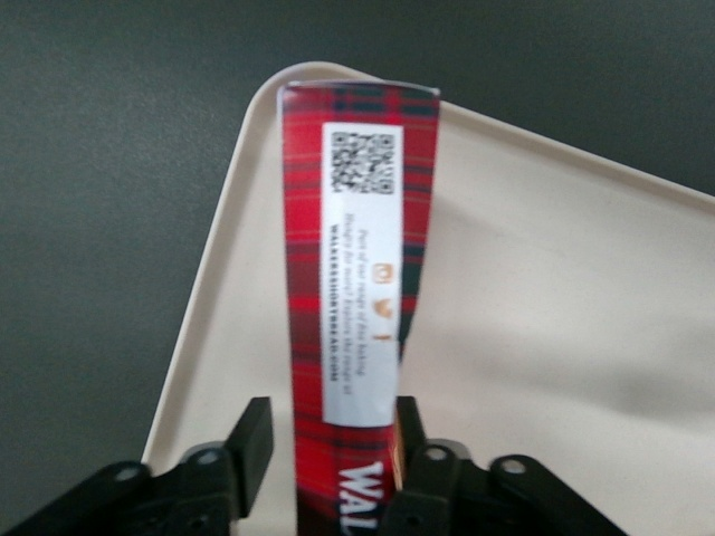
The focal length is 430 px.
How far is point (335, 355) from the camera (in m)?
0.12
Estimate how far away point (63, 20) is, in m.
0.20
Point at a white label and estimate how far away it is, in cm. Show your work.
Position in the image: (361, 218)
Endpoints: (359, 425), (363, 124)
Size in pixels = √((363 - 359)² + (425 - 124)²) = 301 px
True size ≈ 8.1 cm
Distance from the camera = focal length × true size / size in pixels = 430 × 8.1 / 301 = 11.6 cm
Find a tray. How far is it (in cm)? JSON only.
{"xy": [562, 341], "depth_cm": 22.1}
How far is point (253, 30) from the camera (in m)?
0.20
